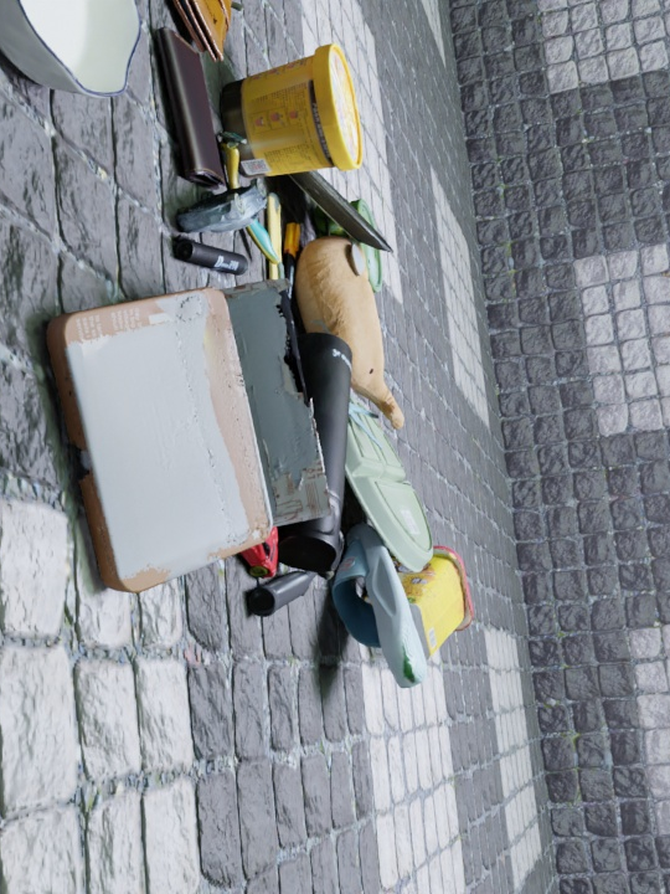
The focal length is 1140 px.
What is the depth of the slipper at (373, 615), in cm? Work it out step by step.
Edges: (347, 534), (415, 686)
Real size across the line of sight: about 17.6 cm
Size in the image = sqrt((415 - 347)^2 + (686 - 534)^2) = 167 px
Distance from the camera = focal length * real size / size in the image = 1140 * 17.6 / 167 = 120.1 cm
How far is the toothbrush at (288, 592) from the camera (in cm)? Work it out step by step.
Edges: (248, 613), (315, 573)
Real size across the line of sight: about 7.2 cm
Size in the image = sqrt((315 - 248)^2 + (613 - 573)^2) = 78 px
Distance from the camera = focal length * real size / size in the image = 1140 * 7.2 / 78 = 105.2 cm
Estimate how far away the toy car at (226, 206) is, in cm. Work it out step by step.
Edges: (177, 228), (267, 194)
Real size across the line of sight: about 8.1 cm
Size in the image = sqrt((267 - 177)^2 + (228 - 194)^2) = 96 px
Distance from the camera = focal length * real size / size in the image = 1140 * 8.1 / 96 = 96.2 cm
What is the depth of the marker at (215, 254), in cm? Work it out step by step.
Edges: (171, 245), (248, 269)
Real size across the line of sight: about 6.8 cm
Size in the image = sqrt((248 - 171)^2 + (269 - 245)^2) = 81 px
Distance from the camera = focal length * real size / size in the image = 1140 * 6.8 / 81 = 95.7 cm
